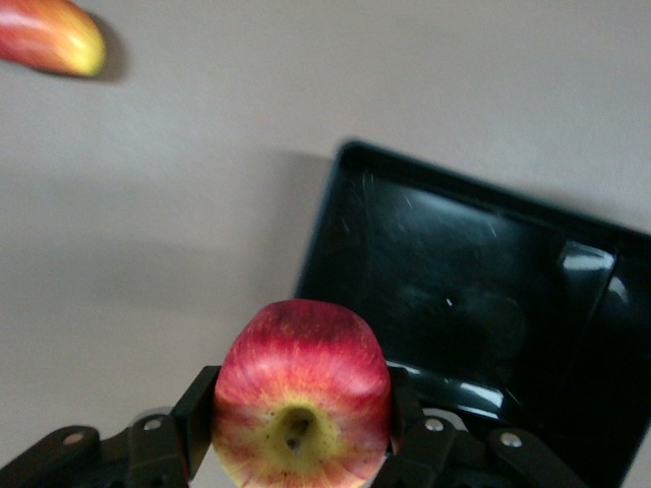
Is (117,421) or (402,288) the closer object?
(402,288)

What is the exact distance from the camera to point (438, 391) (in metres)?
0.43

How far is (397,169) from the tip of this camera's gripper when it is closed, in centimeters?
24.4

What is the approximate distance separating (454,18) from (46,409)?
0.59m

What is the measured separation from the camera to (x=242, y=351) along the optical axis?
0.14 meters

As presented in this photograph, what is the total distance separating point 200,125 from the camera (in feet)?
1.26

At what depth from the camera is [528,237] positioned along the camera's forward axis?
0.40 metres

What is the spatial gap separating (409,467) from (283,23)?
38.8 centimetres

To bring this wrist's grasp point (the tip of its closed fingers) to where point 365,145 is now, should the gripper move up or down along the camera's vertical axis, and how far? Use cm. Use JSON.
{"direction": "up", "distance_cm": 13.7}

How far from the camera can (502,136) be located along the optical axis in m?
0.39

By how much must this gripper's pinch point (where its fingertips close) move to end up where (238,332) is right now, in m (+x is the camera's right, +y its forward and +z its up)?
(-0.086, 0.255, -0.028)

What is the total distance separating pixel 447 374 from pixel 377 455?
1.047 ft

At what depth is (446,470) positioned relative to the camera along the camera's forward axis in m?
0.09

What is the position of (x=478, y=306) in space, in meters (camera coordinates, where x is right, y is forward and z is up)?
(0.157, 0.412, -0.061)

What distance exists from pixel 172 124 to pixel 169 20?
0.310ft

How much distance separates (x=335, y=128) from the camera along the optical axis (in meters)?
0.39

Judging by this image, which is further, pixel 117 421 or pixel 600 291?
pixel 117 421

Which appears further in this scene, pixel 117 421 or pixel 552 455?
pixel 117 421

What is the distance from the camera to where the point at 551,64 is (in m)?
0.38

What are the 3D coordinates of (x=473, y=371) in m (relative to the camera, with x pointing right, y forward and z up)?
(0.156, 0.424, -0.133)

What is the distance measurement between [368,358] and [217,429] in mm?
57

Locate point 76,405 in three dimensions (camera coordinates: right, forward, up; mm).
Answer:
(-280, 433, -174)

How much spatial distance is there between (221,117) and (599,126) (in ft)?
1.22

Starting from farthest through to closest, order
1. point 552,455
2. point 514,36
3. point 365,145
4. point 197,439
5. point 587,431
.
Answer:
point 587,431 → point 514,36 → point 365,145 → point 197,439 → point 552,455

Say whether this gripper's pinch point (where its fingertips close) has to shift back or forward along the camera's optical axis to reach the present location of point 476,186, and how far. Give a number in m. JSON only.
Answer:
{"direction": "forward", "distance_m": 0.145}

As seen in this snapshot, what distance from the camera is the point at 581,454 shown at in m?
0.40

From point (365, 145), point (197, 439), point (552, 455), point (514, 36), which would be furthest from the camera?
point (514, 36)
